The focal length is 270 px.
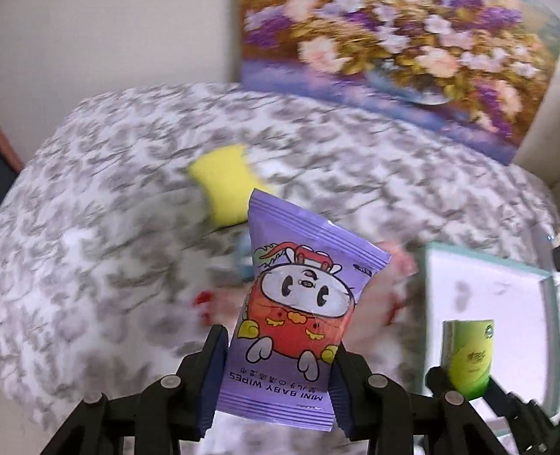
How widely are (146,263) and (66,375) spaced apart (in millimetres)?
189

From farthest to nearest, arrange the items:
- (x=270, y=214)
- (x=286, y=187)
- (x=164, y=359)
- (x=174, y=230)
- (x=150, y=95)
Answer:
1. (x=150, y=95)
2. (x=286, y=187)
3. (x=174, y=230)
4. (x=164, y=359)
5. (x=270, y=214)

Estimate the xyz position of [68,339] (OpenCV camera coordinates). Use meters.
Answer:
(-0.271, 0.132, 0.236)

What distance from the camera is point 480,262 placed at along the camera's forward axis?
0.289 m

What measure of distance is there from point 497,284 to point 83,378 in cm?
56.6

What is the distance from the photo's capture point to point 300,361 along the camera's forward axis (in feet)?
0.305

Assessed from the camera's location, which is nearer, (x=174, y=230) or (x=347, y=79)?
(x=174, y=230)

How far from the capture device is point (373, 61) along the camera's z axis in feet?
1.262

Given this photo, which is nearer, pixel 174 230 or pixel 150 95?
pixel 174 230

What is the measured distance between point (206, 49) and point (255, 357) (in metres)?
0.603

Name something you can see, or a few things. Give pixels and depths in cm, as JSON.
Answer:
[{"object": "wipes", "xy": [298, 308], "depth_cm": 9.5}, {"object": "table", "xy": [98, 234], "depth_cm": 31.5}, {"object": "sponge", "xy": [224, 182], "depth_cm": 31.0}]

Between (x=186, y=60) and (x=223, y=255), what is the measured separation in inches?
19.10

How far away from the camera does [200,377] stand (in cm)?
7.2

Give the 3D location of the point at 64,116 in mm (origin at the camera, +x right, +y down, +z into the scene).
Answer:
(-714, -413, 621)

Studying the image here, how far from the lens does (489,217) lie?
1.125ft

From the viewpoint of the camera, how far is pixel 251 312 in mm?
98

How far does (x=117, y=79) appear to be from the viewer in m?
0.532

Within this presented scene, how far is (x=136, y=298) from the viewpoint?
271 mm
